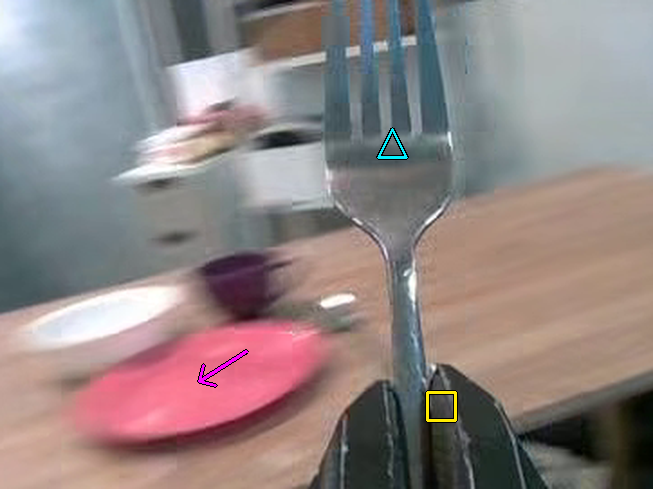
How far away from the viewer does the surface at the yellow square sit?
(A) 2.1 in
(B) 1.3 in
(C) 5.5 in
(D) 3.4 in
D
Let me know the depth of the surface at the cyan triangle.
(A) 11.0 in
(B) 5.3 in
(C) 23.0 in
B
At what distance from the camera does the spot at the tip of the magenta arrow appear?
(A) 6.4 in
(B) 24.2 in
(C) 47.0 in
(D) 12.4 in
B
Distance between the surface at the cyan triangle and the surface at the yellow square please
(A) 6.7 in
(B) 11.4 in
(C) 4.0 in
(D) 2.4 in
D
